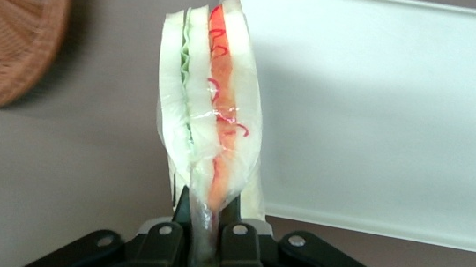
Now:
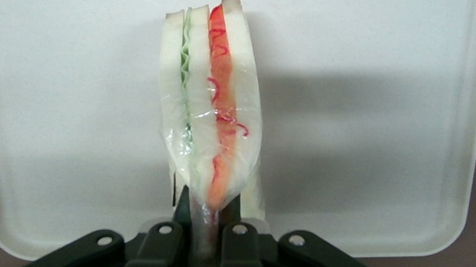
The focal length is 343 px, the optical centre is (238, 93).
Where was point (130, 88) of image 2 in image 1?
[319, 105]
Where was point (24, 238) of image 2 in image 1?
hidden
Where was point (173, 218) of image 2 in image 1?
on the gripper
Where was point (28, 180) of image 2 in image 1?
hidden
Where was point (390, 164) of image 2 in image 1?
out of view
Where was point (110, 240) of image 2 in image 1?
on the gripper
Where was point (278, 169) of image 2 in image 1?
[402, 176]
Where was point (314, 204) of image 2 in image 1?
[420, 204]
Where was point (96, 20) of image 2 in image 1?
[310, 58]
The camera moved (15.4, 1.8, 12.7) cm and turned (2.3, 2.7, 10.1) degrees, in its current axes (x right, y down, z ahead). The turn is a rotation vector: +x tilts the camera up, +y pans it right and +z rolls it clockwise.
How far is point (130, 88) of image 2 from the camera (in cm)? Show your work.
In image 1: (319, 105)
Lens distortion: small
Without the rotation = (319, 105) rotated by (-2.3, -2.7, -10.1) degrees = (304, 106)
Shift in x = 304 - 130 = 174 px
Pixels from centre = 304 - 238 = 66 px
Depth = (focal length · move right - pixels from centre · move ahead) / shift = (343 · 15.4 - 66 · 12.7) / 174 = (5282.2 - 838.2) / 174 = 4444 / 174 = 25.5 cm
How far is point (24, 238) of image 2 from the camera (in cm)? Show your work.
In image 1: hidden, so can't triangulate
Depth ≈ 28.3 cm
